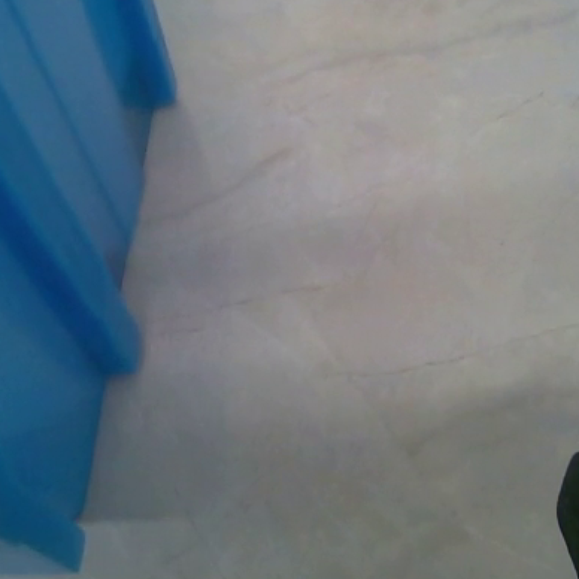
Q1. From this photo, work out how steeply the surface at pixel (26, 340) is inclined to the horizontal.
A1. Around 85 degrees

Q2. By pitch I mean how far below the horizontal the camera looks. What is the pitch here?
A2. Around 53 degrees

